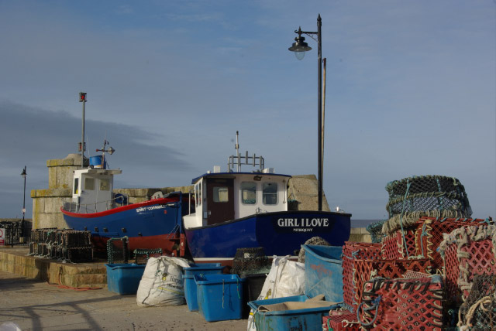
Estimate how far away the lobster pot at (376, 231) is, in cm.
792.0
